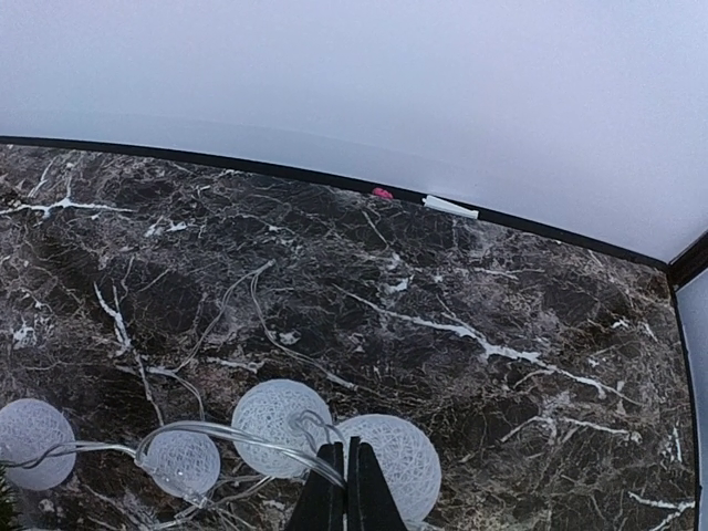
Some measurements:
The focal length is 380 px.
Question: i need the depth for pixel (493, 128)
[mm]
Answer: 331 mm.

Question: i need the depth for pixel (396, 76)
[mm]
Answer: 308 mm.

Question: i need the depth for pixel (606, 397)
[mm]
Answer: 288 mm.

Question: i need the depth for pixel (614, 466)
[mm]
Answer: 252 mm.

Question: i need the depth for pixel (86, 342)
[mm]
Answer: 274 mm.

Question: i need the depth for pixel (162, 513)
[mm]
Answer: 214 mm.

